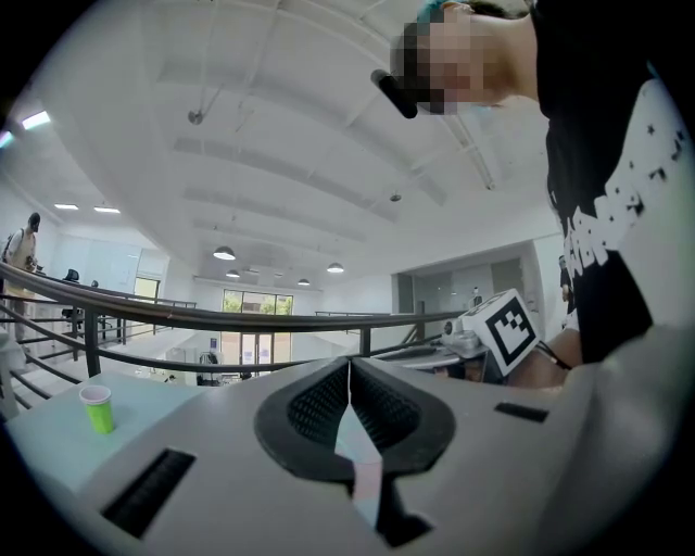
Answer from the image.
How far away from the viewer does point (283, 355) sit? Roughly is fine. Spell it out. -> twenty-seven feet
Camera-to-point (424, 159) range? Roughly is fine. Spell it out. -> eight feet
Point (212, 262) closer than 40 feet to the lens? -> yes
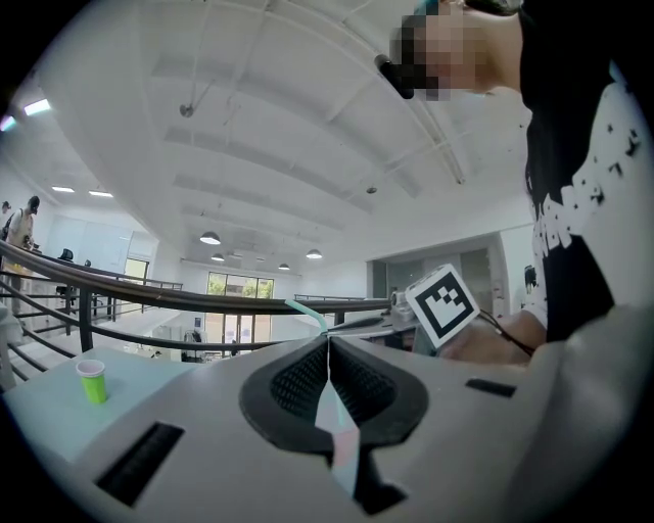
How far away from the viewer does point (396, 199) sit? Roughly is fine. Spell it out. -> fourteen feet
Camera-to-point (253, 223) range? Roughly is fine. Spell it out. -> eighteen feet
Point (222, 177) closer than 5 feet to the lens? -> no
